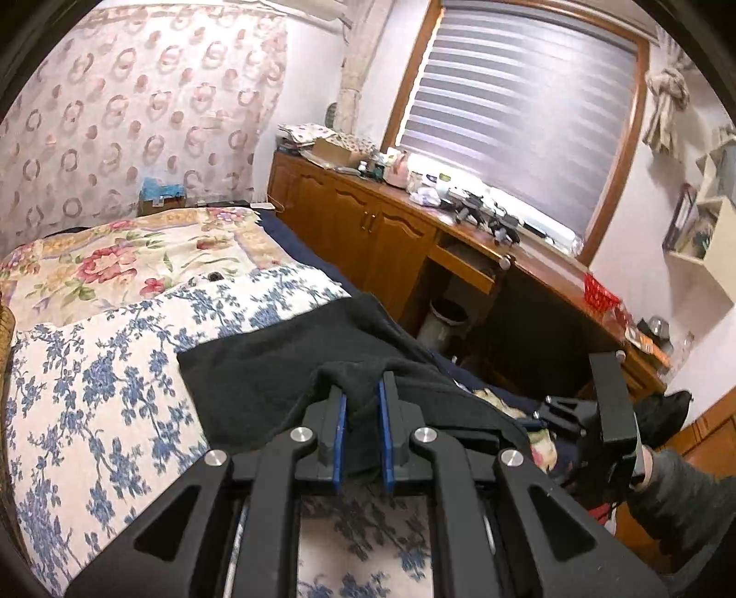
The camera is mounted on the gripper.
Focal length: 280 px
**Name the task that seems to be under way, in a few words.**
Folding dark fabric on a bed

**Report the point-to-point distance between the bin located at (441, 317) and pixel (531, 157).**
107 cm

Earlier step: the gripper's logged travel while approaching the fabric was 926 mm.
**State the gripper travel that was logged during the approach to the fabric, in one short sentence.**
The logged gripper travel was 926 mm.

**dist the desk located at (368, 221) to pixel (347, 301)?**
121 cm

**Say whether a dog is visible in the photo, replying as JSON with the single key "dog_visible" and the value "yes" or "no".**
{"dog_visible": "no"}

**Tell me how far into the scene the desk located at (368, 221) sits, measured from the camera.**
148 cm

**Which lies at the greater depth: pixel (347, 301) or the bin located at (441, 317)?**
the bin located at (441, 317)

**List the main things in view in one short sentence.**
In view are a bed with floral covers, a dark piece of fabric, gripper jaws, a second handheld gripper, a long wooden desk with cabinets, a waste bin, a red basket, wall shelves and a window with a striped blind.

